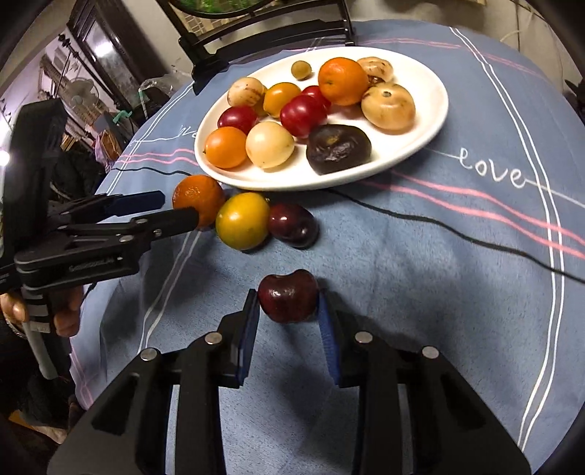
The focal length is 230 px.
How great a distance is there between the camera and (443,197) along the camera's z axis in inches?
4.90

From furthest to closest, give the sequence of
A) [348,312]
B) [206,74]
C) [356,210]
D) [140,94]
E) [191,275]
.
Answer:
[140,94]
[206,74]
[191,275]
[356,210]
[348,312]

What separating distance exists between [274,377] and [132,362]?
85 millimetres

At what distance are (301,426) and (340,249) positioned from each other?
113 mm

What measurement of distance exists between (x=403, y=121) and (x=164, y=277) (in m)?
0.242

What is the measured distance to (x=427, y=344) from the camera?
3.71 inches

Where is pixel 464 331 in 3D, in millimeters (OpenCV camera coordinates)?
(95, 51, 87)

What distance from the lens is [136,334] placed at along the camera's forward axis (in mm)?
164

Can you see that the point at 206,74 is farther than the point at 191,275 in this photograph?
Yes

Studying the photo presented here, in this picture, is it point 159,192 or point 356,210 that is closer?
point 356,210

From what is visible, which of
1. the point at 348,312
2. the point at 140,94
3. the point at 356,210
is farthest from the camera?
the point at 140,94

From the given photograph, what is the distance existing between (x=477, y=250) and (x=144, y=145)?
1.653ft

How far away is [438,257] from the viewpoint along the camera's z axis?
0.364ft

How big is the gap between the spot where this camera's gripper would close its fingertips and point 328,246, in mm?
42

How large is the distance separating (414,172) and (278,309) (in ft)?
0.432

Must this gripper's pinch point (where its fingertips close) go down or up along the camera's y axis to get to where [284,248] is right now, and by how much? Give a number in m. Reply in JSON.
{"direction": "up", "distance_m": 0.030}

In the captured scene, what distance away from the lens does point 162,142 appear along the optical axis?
1.045ft

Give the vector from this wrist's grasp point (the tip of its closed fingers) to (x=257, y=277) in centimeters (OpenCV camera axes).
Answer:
(-2.3, -1.0, 2.3)

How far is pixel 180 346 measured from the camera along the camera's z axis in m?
0.145

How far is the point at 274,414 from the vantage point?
4.08 inches

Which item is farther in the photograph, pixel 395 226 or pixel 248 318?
pixel 395 226

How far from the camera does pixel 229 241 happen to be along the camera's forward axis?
148mm

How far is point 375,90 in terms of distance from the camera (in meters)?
0.141

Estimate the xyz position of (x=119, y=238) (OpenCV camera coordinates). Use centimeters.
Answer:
(-8.9, 0.0, 9.3)

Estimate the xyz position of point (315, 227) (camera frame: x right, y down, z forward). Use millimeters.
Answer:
(16, -7, 139)

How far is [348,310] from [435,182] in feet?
0.349

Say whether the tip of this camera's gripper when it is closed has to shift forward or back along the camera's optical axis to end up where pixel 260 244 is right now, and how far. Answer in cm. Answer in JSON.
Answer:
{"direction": "forward", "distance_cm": 3.4}
